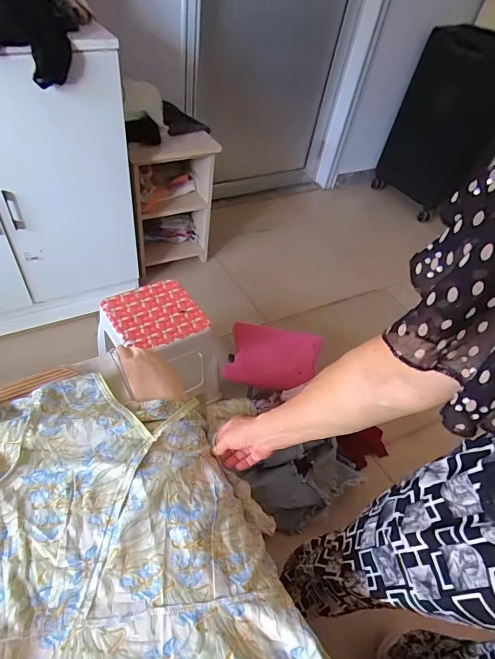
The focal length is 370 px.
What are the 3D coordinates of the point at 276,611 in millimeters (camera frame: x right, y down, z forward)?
(33, 331, 396)

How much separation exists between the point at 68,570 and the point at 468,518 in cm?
43.4

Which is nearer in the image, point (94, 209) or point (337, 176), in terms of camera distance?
point (94, 209)

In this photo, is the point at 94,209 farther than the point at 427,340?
Yes

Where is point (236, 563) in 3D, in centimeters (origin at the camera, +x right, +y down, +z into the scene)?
(-1.4, 29.7, 43.1)

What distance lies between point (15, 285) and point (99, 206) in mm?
397

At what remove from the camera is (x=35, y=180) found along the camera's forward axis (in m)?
1.090

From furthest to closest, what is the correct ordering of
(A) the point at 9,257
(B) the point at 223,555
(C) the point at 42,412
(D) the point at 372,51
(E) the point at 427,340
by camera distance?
(D) the point at 372,51, (A) the point at 9,257, (C) the point at 42,412, (B) the point at 223,555, (E) the point at 427,340

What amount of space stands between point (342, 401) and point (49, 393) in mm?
423

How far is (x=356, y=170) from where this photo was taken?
234.6cm

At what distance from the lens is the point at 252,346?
3.684 feet

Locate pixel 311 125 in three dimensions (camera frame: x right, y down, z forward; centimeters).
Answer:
(30.0, -100.6, 213.2)

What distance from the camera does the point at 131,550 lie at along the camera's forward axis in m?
0.406

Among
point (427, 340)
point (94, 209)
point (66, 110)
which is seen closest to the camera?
point (427, 340)

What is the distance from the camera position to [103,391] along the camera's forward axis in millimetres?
563

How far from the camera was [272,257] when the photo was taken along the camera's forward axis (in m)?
1.985

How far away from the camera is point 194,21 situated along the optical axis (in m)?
1.478

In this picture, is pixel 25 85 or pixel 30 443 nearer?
pixel 30 443

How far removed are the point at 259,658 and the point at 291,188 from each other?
222.0cm

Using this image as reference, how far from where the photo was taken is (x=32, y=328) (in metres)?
1.304

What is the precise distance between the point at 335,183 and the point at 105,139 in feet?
5.000

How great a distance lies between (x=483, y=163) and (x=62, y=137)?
1986mm

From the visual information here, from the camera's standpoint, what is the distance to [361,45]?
6.264 feet
